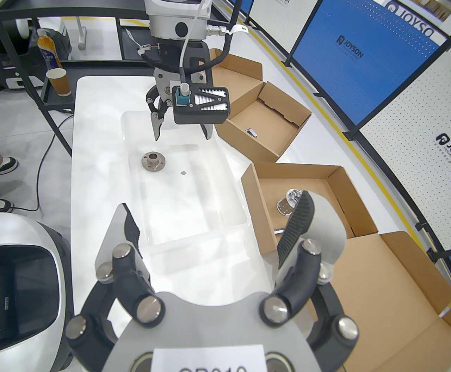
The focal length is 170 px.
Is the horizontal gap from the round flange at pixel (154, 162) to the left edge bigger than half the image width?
no
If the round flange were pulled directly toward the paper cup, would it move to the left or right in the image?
left
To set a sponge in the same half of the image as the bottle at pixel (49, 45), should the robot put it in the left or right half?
left
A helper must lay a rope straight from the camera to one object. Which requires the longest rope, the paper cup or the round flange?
the paper cup
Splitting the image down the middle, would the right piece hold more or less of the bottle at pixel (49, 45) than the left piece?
less
